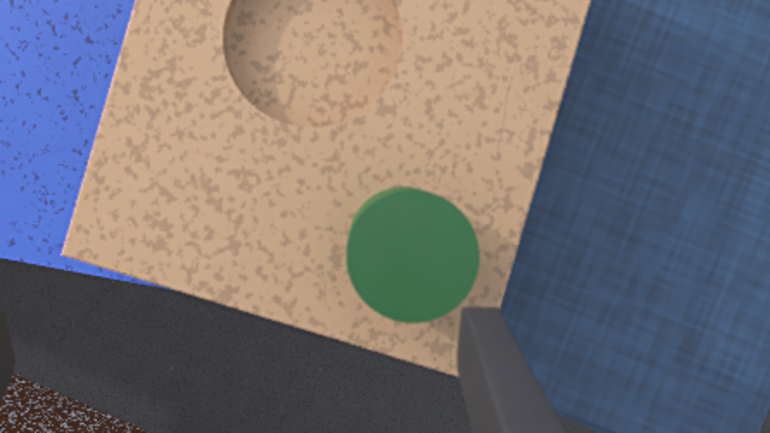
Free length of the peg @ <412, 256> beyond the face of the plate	3 cm
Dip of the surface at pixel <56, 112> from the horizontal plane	0 degrees
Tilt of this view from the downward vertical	4 degrees
